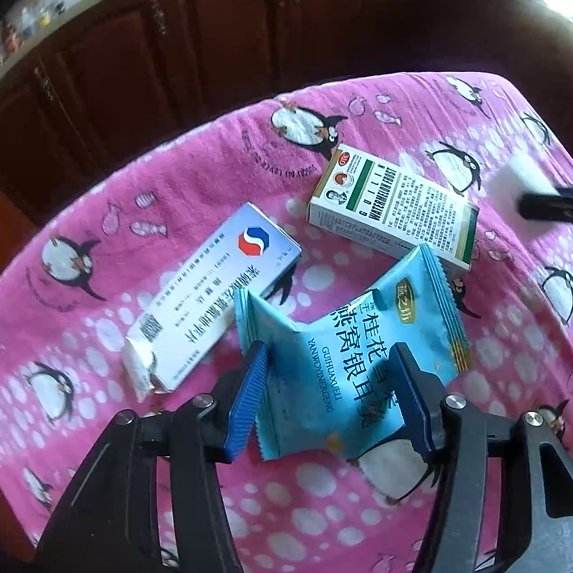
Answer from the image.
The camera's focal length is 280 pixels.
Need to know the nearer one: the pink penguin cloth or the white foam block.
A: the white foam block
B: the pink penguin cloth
A
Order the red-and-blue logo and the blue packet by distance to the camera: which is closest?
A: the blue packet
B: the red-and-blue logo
A
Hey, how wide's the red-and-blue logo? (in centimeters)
1.8 cm
